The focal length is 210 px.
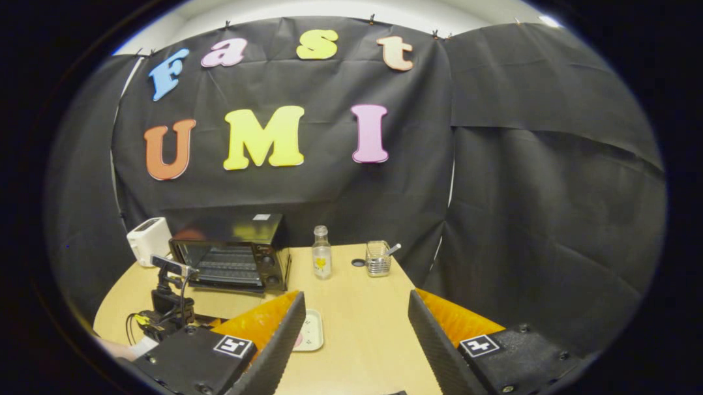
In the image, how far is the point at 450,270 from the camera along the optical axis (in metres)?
0.949

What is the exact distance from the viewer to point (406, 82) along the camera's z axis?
86.2cm

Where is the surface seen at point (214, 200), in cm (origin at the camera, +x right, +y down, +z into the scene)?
(-60.4, 0.1, 77.9)

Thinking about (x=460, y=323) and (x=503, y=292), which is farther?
(x=503, y=292)

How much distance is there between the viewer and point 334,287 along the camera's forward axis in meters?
0.581

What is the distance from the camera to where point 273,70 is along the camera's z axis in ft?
2.460

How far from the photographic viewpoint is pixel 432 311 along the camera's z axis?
0.101 m

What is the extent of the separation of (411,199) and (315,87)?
742 mm

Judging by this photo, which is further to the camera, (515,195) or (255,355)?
(515,195)

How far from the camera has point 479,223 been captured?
2.620 ft

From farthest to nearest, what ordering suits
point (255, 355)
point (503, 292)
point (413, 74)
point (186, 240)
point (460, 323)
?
1. point (413, 74)
2. point (503, 292)
3. point (186, 240)
4. point (460, 323)
5. point (255, 355)

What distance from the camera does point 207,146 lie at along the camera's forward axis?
0.737 metres

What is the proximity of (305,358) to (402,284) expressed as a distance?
15.48 inches

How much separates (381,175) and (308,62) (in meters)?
0.721

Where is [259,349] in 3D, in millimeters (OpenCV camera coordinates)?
(-43, 76, 63)

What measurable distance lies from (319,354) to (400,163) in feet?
2.893

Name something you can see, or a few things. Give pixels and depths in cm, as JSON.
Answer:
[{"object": "tray", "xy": [311, 329], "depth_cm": 39.6}, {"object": "table", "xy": [358, 365], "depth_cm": 29.0}]

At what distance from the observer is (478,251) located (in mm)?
788
